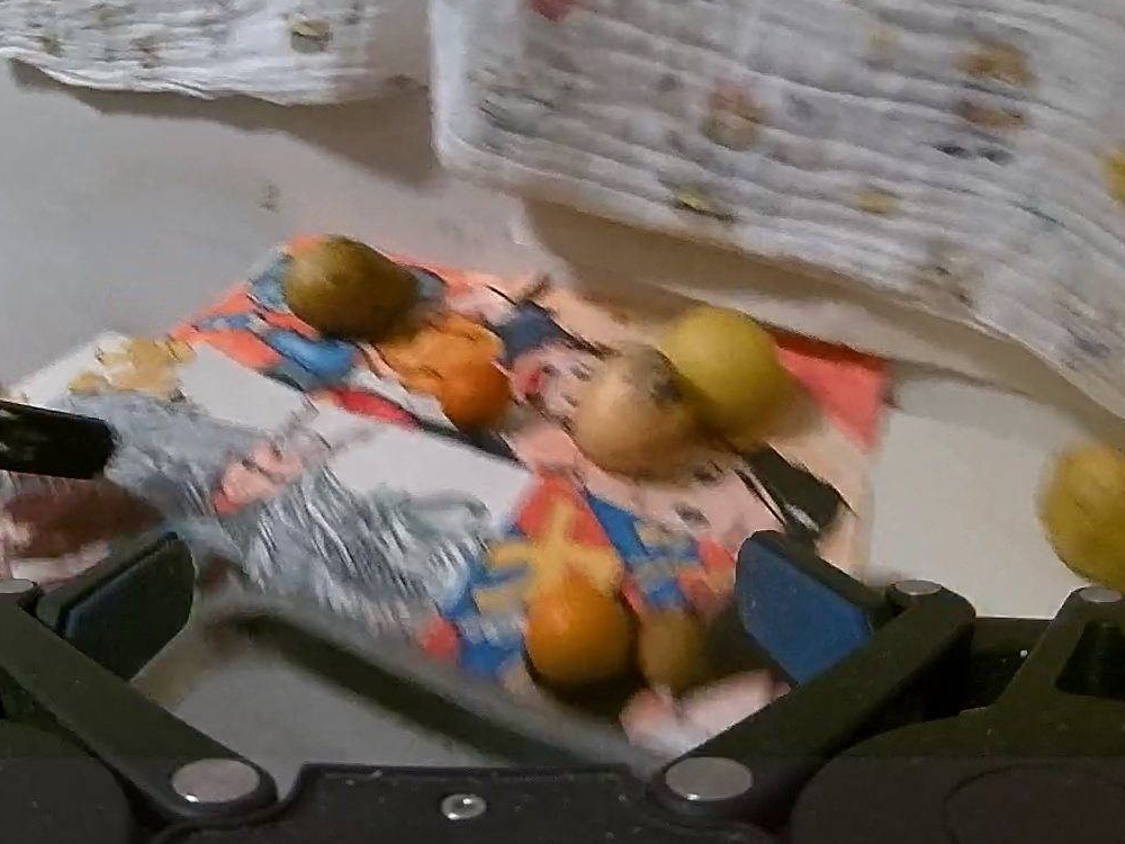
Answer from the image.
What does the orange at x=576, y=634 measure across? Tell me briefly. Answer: Something like 1.4 inches.
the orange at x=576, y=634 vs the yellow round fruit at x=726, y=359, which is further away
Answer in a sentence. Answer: The yellow round fruit is more distant.
